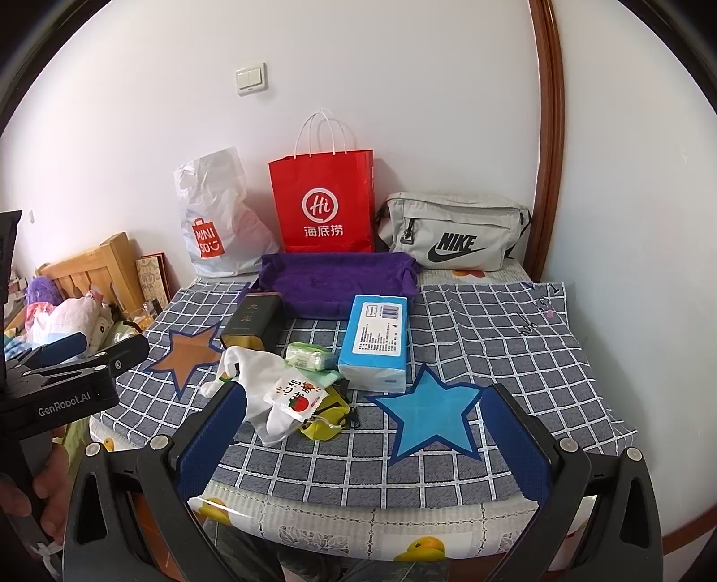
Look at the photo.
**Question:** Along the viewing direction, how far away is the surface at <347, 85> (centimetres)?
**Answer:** ~53.4 centimetres

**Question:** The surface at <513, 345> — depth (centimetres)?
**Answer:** ~42.6 centimetres

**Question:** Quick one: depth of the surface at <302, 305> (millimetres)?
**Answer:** ~501 millimetres

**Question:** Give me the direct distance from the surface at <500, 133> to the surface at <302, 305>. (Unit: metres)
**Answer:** ~0.673 metres

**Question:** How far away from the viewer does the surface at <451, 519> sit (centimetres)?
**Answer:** ~22.3 centimetres

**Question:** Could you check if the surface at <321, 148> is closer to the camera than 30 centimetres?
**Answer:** nope

